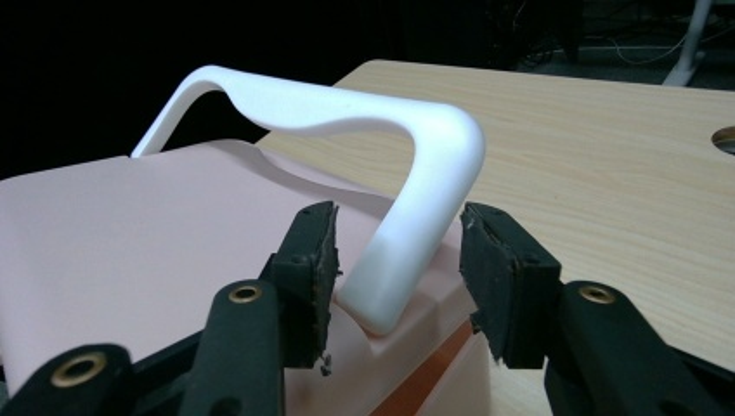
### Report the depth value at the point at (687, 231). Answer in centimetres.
29.6 cm.

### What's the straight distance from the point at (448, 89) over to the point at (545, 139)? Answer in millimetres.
185 mm.

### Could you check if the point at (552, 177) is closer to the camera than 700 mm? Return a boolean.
True

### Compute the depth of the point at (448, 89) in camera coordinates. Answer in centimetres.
55.3 cm.

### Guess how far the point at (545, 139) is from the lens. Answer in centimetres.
41.7 cm.

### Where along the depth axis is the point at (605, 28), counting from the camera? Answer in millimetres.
1771 mm.

